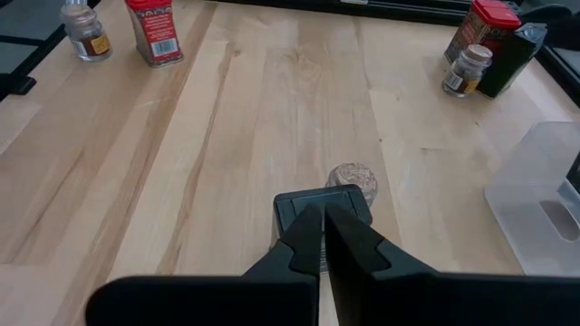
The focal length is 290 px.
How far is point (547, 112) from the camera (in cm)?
39.6
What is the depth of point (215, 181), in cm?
28.0
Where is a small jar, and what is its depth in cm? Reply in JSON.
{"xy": [83, 27], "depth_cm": 34.9}
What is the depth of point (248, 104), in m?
0.351
